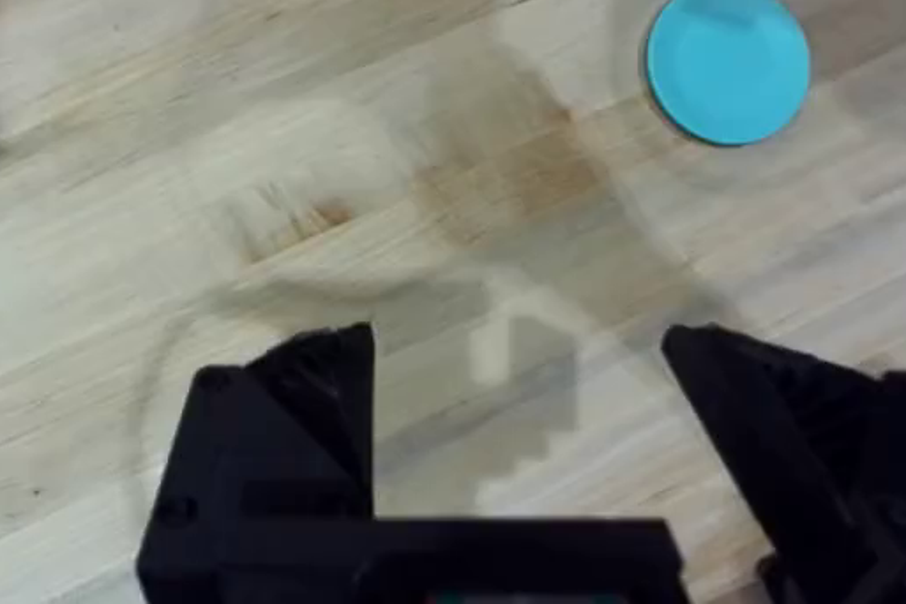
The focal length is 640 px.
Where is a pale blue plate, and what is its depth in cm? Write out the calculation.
Position in the image: (726, 41)
Edges: (647, 63), (809, 63)
Apparent size = 809 - 647 = 162 px
True size: about 11.5 cm
Distance = focal length * true size / apparent size = 640 * 11.5 / 162 = 45.4 cm
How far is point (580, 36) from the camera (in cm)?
44.2
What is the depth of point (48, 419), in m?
0.402
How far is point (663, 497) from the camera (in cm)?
42.3
